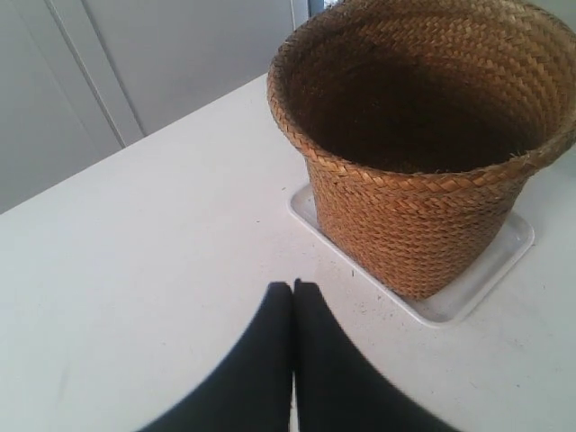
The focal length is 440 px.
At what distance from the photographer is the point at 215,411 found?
0.064 m

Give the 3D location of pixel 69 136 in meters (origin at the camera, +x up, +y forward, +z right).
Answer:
(0.105, 0.783, -0.380)

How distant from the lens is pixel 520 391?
0.416 meters

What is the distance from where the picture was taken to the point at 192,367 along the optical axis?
1.552 ft

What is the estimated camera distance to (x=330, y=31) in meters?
0.450

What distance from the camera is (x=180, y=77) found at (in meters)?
0.856

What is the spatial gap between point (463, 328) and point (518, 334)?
0.053m

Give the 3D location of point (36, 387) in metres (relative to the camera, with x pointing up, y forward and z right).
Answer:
(-0.204, 0.477, -0.267)

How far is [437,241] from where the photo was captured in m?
0.377

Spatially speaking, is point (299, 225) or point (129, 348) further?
point (299, 225)

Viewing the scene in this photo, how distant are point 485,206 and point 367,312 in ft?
0.669

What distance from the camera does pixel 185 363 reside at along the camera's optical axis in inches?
18.78

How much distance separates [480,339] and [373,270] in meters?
0.125

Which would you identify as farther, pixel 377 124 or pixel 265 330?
pixel 377 124

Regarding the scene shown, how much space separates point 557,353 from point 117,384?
1.459ft

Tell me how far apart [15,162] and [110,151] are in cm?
16.0

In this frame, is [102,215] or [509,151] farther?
[102,215]

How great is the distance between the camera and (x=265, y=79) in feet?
2.818

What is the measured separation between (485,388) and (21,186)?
76.0 centimetres

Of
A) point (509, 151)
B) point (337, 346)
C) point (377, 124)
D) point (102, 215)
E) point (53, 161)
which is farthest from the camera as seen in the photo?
point (53, 161)

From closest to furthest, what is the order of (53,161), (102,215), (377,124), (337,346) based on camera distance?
(337,346) → (377,124) → (102,215) → (53,161)

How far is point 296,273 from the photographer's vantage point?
1.765 ft

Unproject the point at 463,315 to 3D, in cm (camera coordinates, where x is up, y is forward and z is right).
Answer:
(-12.5, 47.0, 18.6)
